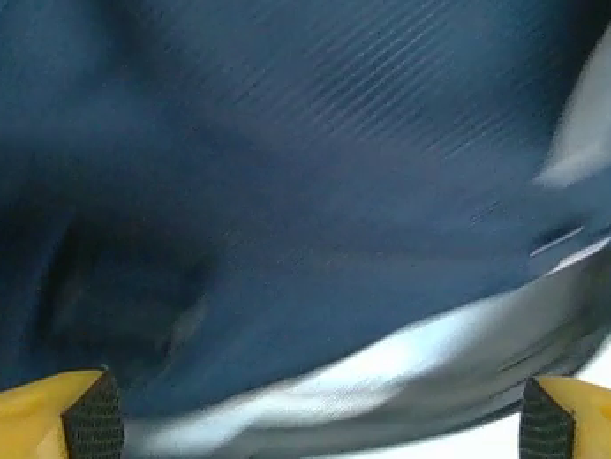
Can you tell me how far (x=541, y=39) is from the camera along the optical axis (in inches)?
5.90

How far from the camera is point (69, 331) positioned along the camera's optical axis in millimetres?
159

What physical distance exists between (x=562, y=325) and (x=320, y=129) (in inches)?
6.93

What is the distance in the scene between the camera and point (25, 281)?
154mm

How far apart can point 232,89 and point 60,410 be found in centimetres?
7.2

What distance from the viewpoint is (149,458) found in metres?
0.19

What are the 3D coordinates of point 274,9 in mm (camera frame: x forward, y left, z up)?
(131, 6, 42)

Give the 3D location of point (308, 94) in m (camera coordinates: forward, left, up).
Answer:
(0.137, -0.001, 0.027)

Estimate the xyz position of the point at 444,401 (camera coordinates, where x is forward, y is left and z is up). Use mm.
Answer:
(249, -48, -59)

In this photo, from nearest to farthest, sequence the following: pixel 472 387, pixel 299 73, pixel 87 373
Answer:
1. pixel 87 373
2. pixel 299 73
3. pixel 472 387

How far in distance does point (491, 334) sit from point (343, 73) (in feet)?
0.51

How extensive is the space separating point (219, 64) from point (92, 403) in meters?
0.07

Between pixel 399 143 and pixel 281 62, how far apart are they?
0.099ft

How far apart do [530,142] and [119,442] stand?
10.4 cm

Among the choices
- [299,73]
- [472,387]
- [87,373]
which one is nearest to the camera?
[87,373]

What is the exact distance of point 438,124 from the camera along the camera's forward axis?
0.473 ft

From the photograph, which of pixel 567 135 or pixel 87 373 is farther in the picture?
pixel 567 135

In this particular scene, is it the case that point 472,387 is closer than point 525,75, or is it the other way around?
point 525,75

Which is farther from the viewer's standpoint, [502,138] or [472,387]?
[472,387]

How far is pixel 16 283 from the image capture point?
0.503 feet

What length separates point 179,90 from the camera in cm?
13.5

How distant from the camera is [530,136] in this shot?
0.498 ft

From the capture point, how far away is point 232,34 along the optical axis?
13.0 cm
